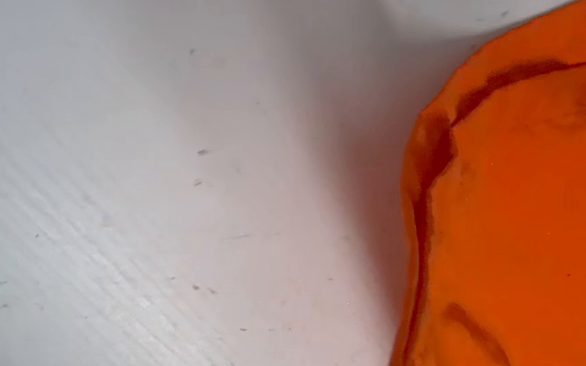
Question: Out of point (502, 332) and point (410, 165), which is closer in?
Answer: point (410, 165)

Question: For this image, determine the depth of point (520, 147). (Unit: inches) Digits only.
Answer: 8.1

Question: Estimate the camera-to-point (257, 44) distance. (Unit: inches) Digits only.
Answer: 6.8

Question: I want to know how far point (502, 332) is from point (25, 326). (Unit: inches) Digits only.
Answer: 8.7

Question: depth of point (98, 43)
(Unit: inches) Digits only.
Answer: 6.3

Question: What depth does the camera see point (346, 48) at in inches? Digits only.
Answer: 7.1

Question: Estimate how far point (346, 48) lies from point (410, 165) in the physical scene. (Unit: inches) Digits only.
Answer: 2.2

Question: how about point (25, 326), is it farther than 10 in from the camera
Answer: No

